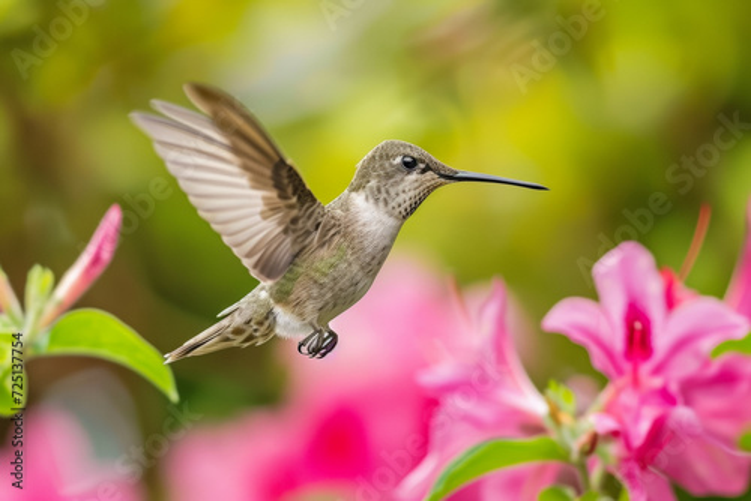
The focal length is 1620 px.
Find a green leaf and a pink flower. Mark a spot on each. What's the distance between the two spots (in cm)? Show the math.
Green leaf: at (108, 345), depth ≈ 35.4 cm
Pink flower: at (86, 266), depth ≈ 33.3 cm
Gap in the image plane ≈ 1.8 cm
Depth gap = 35.4 - 33.3 = 2.1 cm
Straight-line distance = √(gap in the image plane² + depth gap²) = √(1.8² + 2.1²) = 2.8 cm
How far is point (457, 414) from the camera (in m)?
0.412
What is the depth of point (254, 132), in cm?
31.3
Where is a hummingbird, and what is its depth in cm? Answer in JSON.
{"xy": [290, 219], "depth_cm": 33.6}
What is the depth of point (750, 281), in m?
0.418
